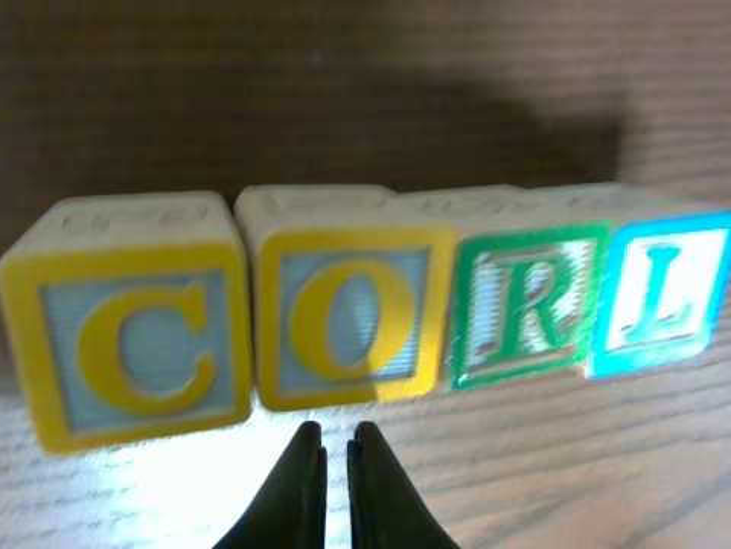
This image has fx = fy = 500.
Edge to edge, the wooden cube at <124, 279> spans 2.9 cm.
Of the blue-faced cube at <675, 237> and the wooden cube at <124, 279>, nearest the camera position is the wooden cube.
